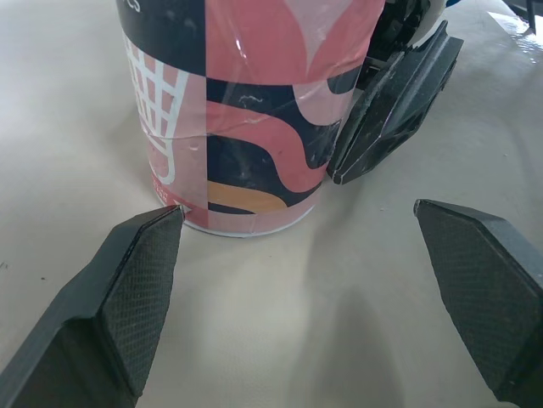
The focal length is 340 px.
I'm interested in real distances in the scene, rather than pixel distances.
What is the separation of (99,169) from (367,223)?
10.7 cm

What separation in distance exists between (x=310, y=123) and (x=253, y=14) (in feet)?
0.105

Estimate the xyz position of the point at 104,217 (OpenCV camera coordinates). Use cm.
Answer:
(-5.8, 0.5, 11.5)

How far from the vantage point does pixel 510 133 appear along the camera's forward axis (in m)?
0.190

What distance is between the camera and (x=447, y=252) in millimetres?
82

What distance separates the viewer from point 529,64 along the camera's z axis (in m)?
0.270

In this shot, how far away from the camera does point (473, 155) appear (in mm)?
170

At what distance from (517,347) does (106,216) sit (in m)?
0.119

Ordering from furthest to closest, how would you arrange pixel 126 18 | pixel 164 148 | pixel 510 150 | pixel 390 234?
1. pixel 510 150
2. pixel 390 234
3. pixel 164 148
4. pixel 126 18

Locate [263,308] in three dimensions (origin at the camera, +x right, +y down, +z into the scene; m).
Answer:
(-0.003, 0.032, 0.102)

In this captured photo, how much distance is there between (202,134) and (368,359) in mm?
79

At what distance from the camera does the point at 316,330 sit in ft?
0.328

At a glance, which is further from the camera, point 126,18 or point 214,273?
point 214,273

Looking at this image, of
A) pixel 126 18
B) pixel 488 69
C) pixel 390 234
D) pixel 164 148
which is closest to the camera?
pixel 126 18

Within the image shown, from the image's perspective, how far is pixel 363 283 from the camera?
4.45 inches

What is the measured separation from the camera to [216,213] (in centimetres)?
11.0

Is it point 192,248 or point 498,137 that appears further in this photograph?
point 498,137

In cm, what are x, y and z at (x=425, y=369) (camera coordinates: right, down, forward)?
(4.4, 4.8, 9.6)

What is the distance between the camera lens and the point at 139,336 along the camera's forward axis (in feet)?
0.222

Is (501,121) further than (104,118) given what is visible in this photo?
Yes

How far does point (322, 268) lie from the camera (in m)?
0.114

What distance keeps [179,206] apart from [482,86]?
9.12 inches

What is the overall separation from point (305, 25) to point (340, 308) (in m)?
0.081
